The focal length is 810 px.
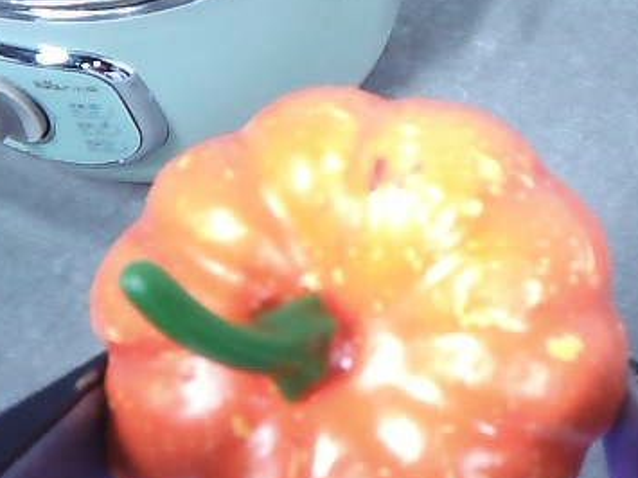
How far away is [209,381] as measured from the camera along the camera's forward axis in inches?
3.92

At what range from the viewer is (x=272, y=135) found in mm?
111

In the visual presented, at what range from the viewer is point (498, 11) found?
1.514ft

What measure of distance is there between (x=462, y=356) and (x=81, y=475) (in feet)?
0.160

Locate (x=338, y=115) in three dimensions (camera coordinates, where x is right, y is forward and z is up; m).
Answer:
(0.003, 0.111, 0.017)

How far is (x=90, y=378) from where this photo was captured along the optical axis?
10.7cm

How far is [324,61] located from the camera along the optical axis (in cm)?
37.0

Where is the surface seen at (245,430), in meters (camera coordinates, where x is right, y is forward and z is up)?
(-0.009, 0.098, -0.023)

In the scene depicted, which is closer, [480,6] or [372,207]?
[372,207]

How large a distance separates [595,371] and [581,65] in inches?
14.85

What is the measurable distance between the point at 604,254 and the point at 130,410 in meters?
0.065

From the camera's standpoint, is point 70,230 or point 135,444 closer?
point 135,444

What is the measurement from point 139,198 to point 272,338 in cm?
34.4

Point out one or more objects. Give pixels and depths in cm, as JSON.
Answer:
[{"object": "pot", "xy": [135, 18], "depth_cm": 30.6}, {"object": "pumpkin", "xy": [365, 344], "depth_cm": 10.2}]

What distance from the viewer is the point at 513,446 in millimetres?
93

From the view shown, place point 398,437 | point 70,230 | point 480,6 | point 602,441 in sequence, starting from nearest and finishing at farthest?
point 398,437
point 602,441
point 70,230
point 480,6

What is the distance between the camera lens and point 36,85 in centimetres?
33.2

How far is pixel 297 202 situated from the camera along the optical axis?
0.347 feet
